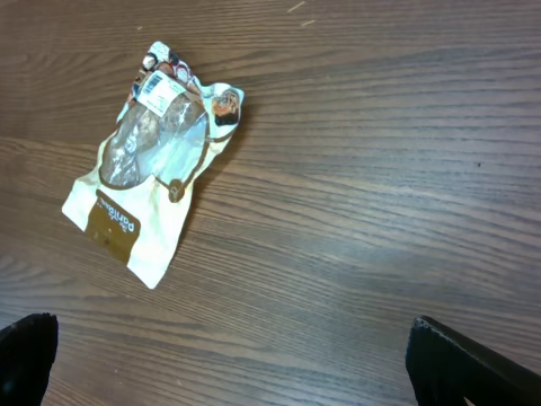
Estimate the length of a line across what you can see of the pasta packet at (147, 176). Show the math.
True size ≈ 21.4 cm
Endpoints: (107, 249), (200, 83)
Size in pixels = √((200 - 107)² + (249 - 83)²) = 190 px
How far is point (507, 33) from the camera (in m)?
0.28
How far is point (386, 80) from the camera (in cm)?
31.9
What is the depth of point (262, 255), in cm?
35.0
